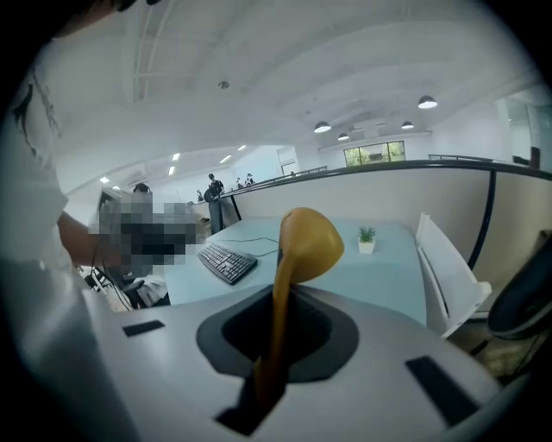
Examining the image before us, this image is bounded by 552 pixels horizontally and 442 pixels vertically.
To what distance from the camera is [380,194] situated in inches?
20.96

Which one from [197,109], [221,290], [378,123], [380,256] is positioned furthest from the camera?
[378,123]

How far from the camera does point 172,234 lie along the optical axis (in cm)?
17.9

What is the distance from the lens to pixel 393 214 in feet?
1.710

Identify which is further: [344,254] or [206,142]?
[206,142]

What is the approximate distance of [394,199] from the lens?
0.497m

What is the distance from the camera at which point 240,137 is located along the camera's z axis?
3.255 meters

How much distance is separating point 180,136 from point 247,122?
1984 mm

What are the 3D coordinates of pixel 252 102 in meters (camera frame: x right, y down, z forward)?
(-0.897, -3.588, 3.152)

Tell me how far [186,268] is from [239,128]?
3.856 m

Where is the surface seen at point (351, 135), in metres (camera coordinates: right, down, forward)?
(3.456, -4.118, 5.283)

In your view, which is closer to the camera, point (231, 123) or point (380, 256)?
point (380, 256)

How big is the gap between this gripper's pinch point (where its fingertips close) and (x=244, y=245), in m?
0.636

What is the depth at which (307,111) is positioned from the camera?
4.233m

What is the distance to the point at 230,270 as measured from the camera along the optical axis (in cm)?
47.5

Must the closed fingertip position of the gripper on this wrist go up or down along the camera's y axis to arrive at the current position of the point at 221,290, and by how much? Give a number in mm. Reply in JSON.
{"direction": "down", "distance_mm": 205}

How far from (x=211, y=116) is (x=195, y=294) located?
376.9 cm

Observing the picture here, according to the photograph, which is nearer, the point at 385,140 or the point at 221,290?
the point at 221,290

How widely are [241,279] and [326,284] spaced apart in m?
0.302

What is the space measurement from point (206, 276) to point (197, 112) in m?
3.617

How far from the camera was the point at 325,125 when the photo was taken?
3363 mm

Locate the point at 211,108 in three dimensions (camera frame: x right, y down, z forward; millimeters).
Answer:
(-1731, -2742, 2409)

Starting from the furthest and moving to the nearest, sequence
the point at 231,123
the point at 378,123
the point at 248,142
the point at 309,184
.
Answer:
the point at 378,123 → the point at 248,142 → the point at 231,123 → the point at 309,184

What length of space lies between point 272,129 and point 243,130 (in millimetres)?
1192

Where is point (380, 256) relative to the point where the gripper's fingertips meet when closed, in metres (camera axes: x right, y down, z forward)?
(0.341, 0.076, 0.257)

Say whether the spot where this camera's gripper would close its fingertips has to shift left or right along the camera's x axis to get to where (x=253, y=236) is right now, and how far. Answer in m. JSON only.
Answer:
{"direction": "left", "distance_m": 0.166}

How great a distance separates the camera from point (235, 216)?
1400 mm
